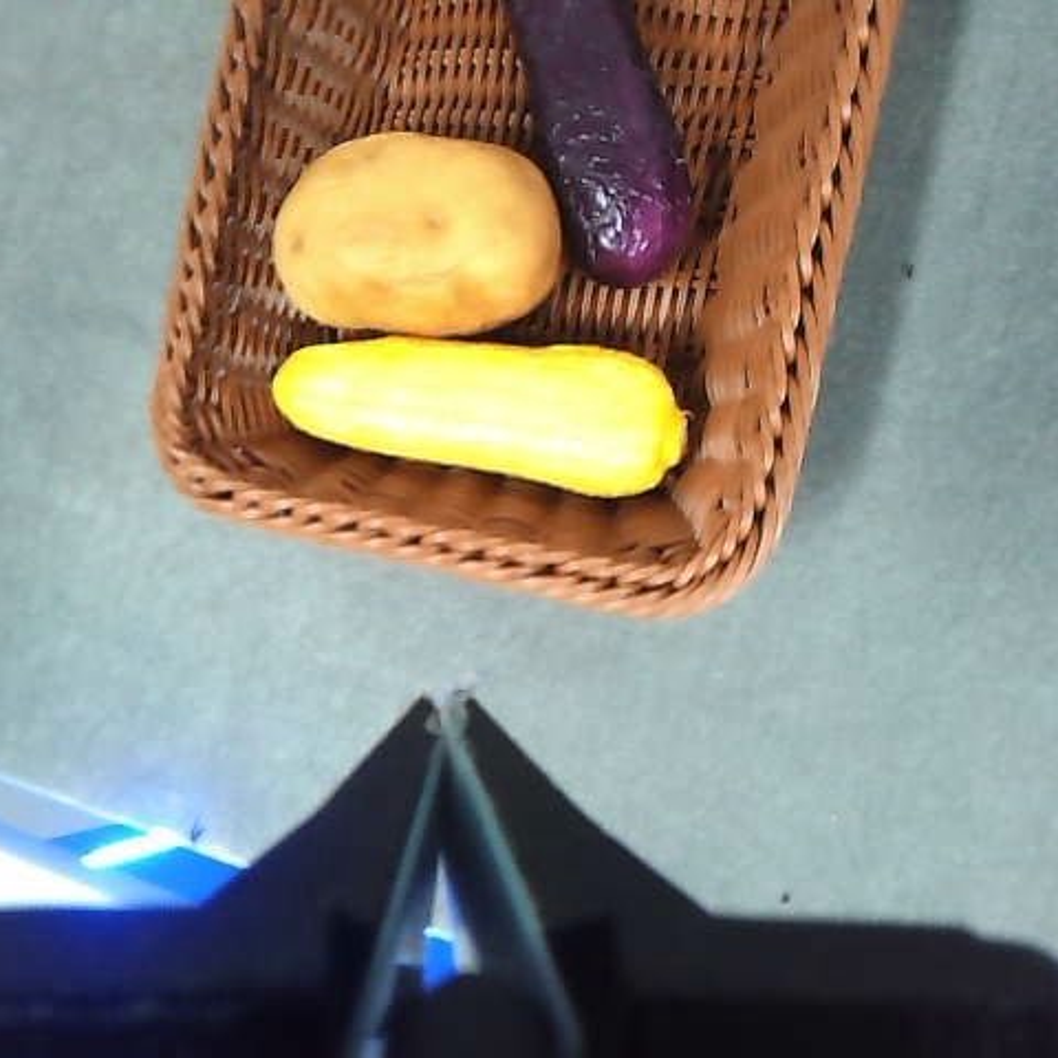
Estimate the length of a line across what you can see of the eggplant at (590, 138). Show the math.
Actual size ≈ 4.0 cm
Opposite edges: (539, 151), (673, 118)
Apparent size = √((673 - 539)² + (151 - 118)²) = 138 px
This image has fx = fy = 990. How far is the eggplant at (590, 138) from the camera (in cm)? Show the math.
Distance = focal length × actual size / apparent size = 990 × 4.0 / 138 = 28.7 cm
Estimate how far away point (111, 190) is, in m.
0.392
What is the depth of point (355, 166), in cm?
29.1
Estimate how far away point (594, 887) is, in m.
0.083
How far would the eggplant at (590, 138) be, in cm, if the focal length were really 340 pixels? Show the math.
Distance = focal length × actual size / apparent size = 340 × 4.0 / 138 = 9.9 cm
